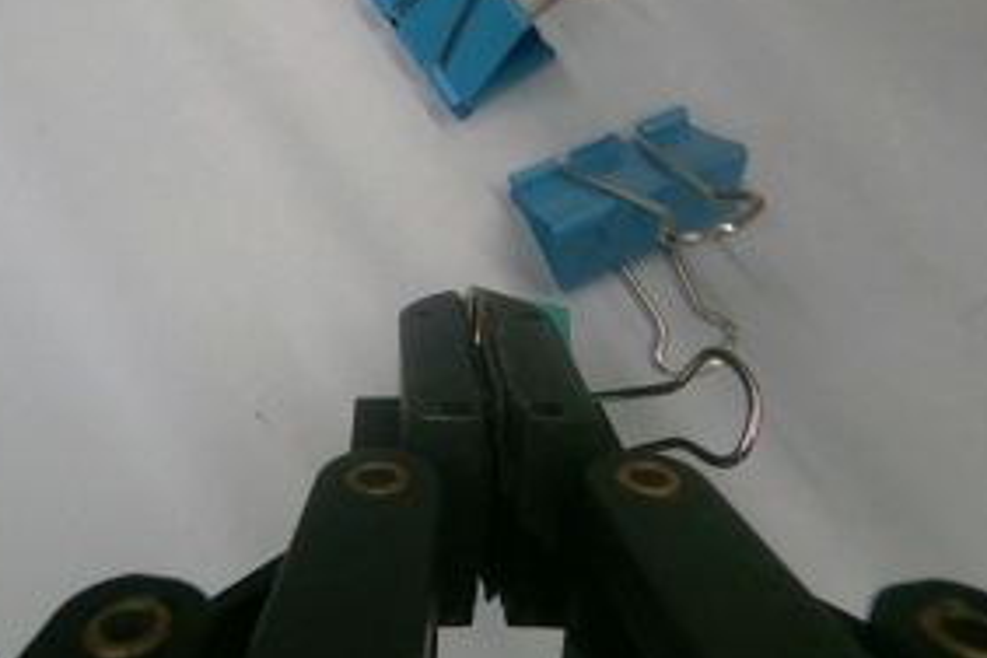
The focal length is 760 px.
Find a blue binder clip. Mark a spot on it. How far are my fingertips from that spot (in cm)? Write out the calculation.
Where the fingertips would meet: at (468, 383), depth ≈ 11.2 cm
Blue binder clip: at (642, 194), depth ≈ 15.1 cm
Ahead = object depth - fingertip depth = 15.1 - 11.2 = 3.9 cm
Right of the fingertips ≈ 3.7 cm
Down from the fingertips ≈ -3.5 cm
Straight-line distance = sqrt(ahead^2 + right^2 + down^2) = sqrt(3.9^2 + 3.7^2 + (-3.5)^2) = 6.4 cm
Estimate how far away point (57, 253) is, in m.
0.18
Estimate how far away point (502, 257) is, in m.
0.17
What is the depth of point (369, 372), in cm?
16.6
